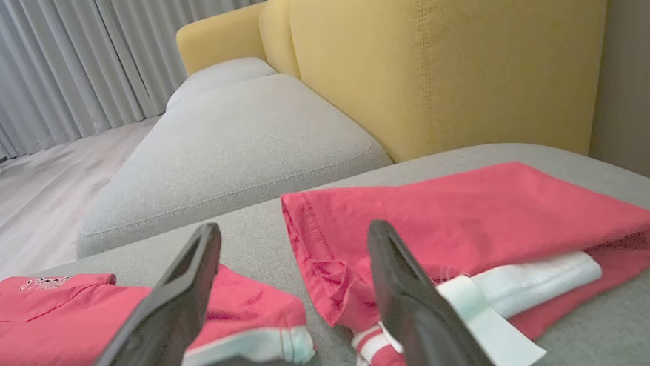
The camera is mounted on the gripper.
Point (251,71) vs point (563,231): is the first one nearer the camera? No
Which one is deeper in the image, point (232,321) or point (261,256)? Point (261,256) is more distant.
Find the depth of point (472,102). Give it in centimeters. The depth is 55.1cm.
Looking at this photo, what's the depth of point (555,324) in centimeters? Point (555,324) sits about 20.6cm away.
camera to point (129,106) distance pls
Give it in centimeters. That's 329.0cm.
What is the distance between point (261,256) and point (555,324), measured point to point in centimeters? roughly 20.6cm
